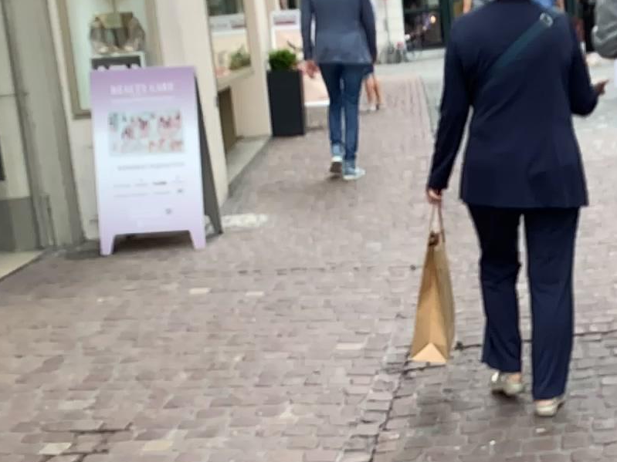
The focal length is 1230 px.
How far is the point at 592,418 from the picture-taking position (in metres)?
3.93

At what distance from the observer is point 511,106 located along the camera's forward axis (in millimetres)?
3805

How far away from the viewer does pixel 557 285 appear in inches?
157

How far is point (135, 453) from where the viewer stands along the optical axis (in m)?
4.19

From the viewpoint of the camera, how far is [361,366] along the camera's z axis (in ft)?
15.9
